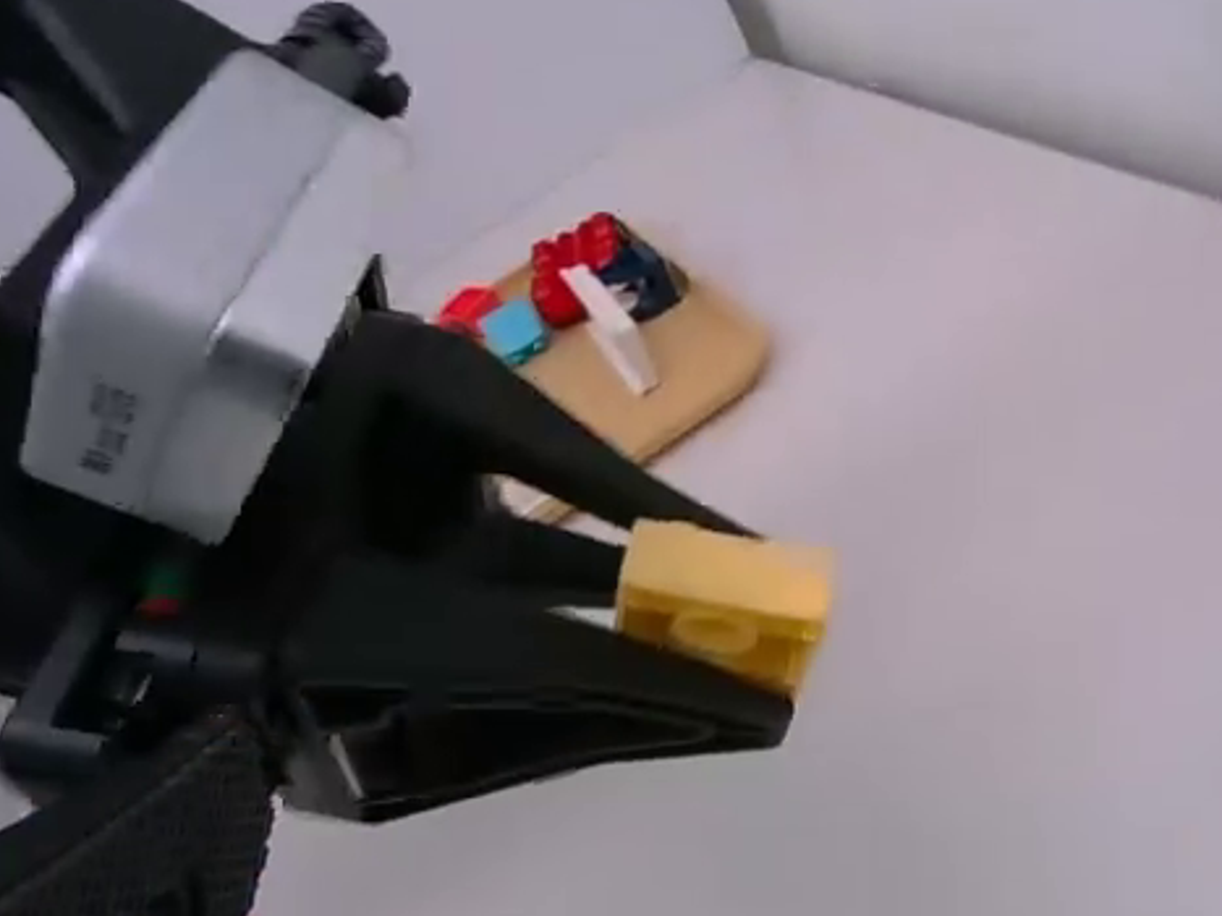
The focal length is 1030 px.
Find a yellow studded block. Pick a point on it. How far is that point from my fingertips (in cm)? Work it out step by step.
Where the fingertips would meet: pixel (753, 767), depth ≈ 9.5 cm
Yellow studded block: pixel (739, 603), depth ≈ 15.5 cm
Forward = object depth - fingertip depth = 15.5 - 9.5 = 6.0 cm
Right of the fingertips ≈ -0.2 cm
Down from the fingertips ≈ -0.3 cm
Straight-line distance = √(forward² + right² + down²) = √(6.0² + (-0.2)² + (-0.3)²) = 6.0 cm
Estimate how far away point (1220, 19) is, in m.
0.44
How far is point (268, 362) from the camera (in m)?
0.11
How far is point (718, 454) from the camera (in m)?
0.48
